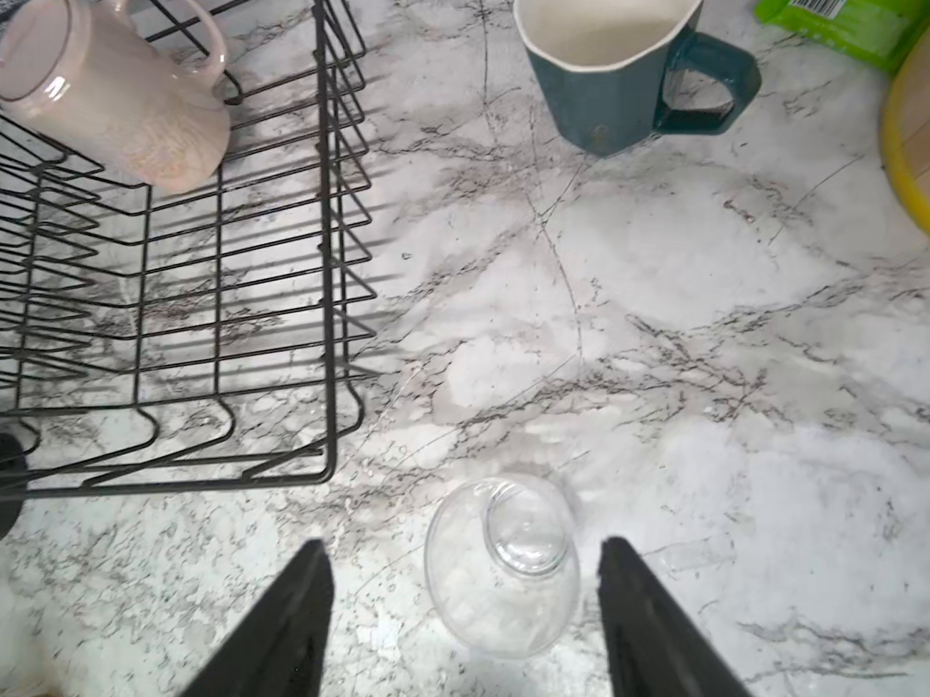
Quick sanity check: is the green packet closer than 56 cm to the end effector tips?
yes
